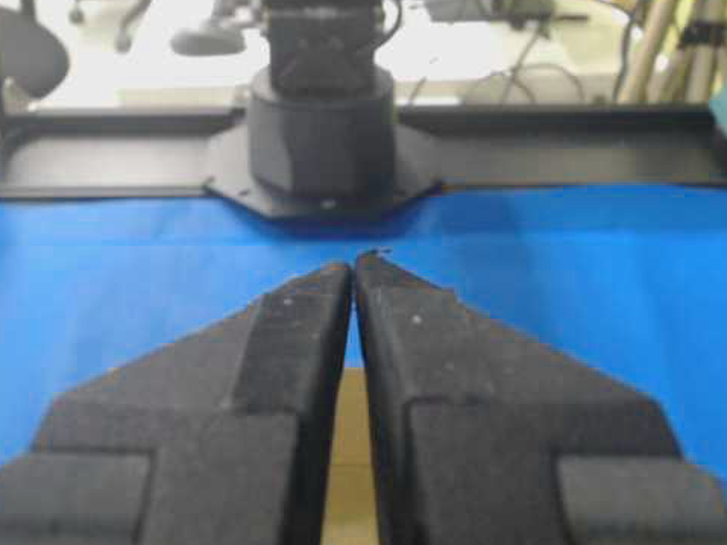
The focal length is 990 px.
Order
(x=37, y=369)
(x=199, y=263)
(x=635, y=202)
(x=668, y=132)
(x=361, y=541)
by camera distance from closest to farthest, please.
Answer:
(x=361, y=541), (x=37, y=369), (x=199, y=263), (x=635, y=202), (x=668, y=132)

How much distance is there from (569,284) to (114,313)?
1.050 ft

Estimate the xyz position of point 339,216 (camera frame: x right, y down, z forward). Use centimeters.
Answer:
(-1.9, -4.4, 78.1)

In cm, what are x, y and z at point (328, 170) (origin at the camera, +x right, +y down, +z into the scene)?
(-2.8, -8.0, 77.7)

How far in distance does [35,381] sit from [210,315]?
0.124m

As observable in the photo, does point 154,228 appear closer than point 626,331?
No

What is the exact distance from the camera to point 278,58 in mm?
728

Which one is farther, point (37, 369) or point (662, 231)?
point (662, 231)

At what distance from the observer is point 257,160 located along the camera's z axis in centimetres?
80.8

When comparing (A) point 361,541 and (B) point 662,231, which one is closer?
(A) point 361,541

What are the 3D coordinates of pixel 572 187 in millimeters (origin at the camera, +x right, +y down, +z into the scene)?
(176, -72, 842)

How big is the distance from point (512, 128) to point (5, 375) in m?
0.544

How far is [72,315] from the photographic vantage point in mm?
667

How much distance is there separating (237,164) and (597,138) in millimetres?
344

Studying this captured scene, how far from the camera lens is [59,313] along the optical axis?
668mm

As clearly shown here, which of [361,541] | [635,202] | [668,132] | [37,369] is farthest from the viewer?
[668,132]

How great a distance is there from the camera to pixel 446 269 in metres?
0.725

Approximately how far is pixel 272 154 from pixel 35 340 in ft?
0.808

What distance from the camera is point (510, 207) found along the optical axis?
2.652 ft

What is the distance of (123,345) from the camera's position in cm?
63.9

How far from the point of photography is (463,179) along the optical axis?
0.861 metres

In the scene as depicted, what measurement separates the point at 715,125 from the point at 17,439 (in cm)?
72.0

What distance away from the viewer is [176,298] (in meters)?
0.684
